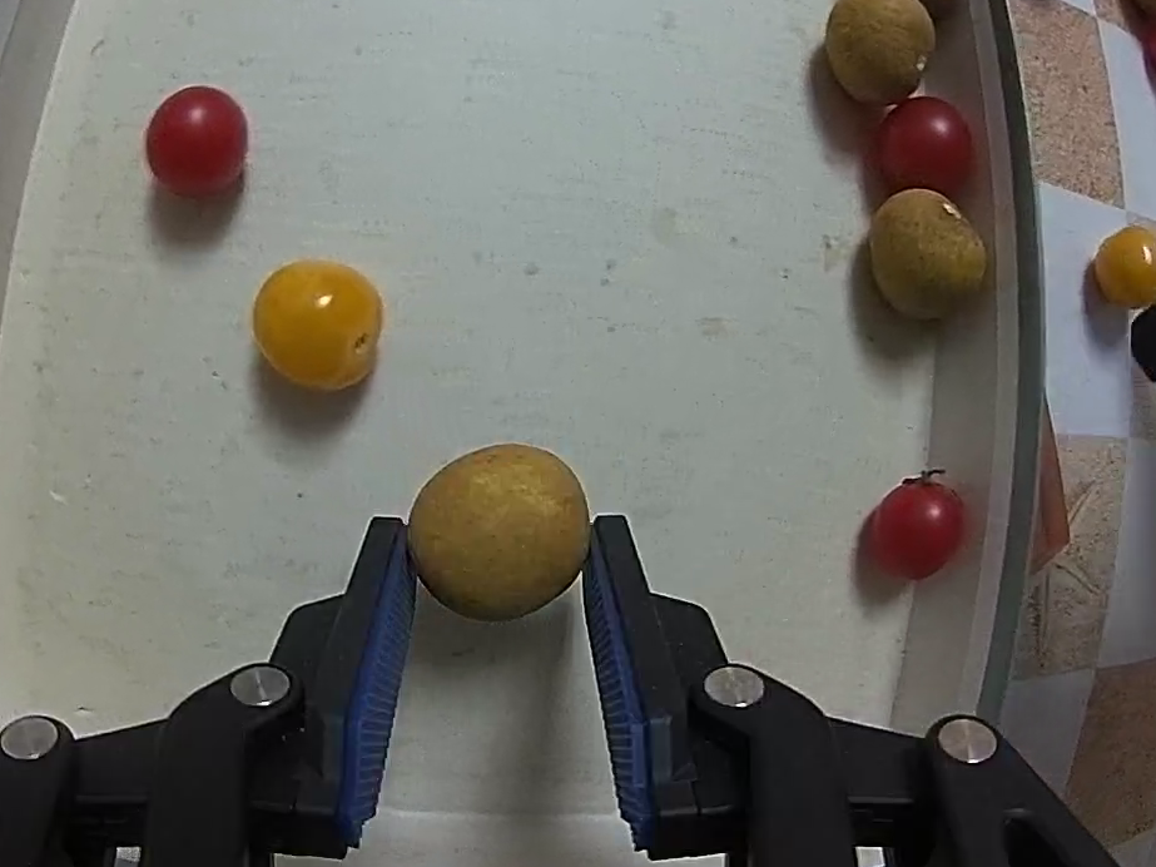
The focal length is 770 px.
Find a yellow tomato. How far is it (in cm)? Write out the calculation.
Pixel: (314, 318)
Edge pixels: (301, 386), (330, 262)
Size in the image = sqrt((330 - 301)^2 + (386 - 262)^2) = 127 px
True size: about 2.1 cm
Distance = focal length * true size / size in the image = 770 * 2.1 / 127 = 12.7 cm
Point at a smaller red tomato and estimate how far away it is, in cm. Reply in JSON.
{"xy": [919, 143], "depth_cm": 14.3}
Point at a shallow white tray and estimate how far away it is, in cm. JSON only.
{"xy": [524, 82], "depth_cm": 15.0}
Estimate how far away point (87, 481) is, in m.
0.135
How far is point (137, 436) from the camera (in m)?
0.137
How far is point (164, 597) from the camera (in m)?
0.134
